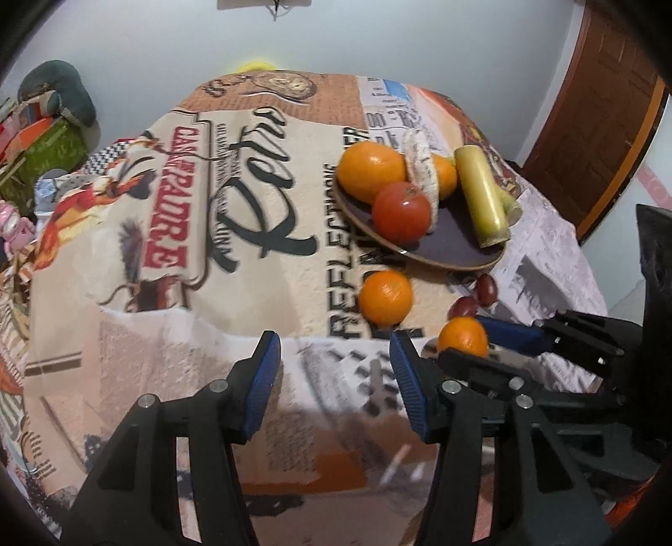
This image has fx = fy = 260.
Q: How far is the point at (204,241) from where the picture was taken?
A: 19.4 centimeters
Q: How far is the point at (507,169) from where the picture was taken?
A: 37.9 centimeters
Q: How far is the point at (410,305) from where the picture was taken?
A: 16.5 centimeters
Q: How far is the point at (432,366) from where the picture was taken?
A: 8.8 centimeters
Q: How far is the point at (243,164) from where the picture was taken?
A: 24.3 centimeters
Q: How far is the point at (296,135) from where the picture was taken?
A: 31.2 centimeters
